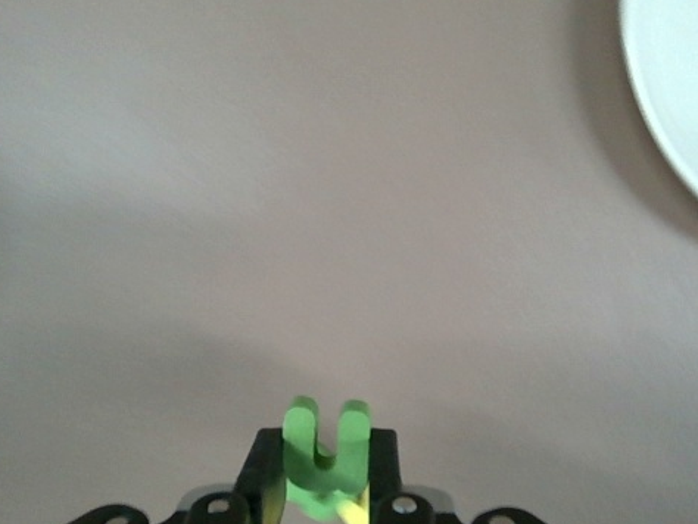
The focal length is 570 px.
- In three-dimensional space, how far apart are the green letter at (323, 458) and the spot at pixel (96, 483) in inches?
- approximately 5.8 in
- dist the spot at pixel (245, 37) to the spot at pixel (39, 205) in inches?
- approximately 4.6 in
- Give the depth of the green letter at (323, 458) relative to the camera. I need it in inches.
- approximately 6.2 in
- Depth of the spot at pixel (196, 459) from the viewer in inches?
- approximately 9.8 in
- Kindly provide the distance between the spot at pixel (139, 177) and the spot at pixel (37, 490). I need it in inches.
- approximately 5.8 in
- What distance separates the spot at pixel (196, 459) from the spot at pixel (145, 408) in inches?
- approximately 1.3 in
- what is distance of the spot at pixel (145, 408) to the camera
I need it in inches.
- approximately 9.9 in
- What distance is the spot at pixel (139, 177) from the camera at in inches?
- approximately 9.9 in
